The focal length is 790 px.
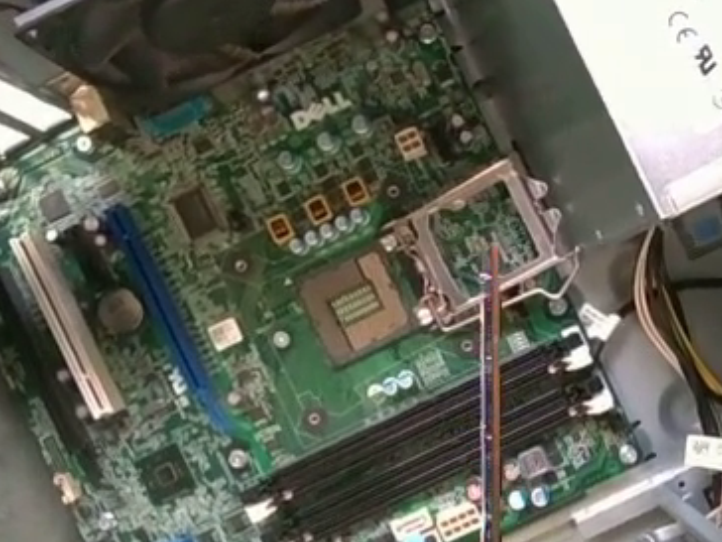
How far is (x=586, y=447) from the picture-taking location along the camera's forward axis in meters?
0.332

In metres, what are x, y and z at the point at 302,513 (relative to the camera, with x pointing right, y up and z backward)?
(-0.025, -0.106, -0.339)

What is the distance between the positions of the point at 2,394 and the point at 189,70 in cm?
17.7

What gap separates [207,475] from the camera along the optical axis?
35.1cm

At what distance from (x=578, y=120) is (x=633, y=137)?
3.5 centimetres

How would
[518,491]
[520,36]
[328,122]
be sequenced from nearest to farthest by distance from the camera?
1. [520,36]
2. [518,491]
3. [328,122]

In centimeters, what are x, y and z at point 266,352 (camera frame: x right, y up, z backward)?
(-4.1, -3.7, -35.2)

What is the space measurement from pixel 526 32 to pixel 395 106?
0.109 meters

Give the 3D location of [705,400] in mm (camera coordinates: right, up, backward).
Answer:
(149, -55, -323)

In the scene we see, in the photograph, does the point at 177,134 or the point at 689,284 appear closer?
the point at 689,284

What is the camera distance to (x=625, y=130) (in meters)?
0.200

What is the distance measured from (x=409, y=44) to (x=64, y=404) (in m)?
0.220

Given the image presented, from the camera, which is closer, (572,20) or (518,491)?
(572,20)

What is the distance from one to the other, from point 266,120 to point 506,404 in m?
0.162

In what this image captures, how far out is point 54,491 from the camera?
36.0cm

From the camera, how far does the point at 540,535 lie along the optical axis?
344mm

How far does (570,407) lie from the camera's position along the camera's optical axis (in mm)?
330

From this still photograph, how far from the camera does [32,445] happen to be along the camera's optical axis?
1.189 ft

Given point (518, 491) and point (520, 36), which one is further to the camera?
point (518, 491)

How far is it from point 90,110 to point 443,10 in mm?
156

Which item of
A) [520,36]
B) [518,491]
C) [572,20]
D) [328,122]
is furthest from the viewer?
[328,122]

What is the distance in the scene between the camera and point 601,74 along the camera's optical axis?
7.94 inches

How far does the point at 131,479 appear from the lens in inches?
13.99
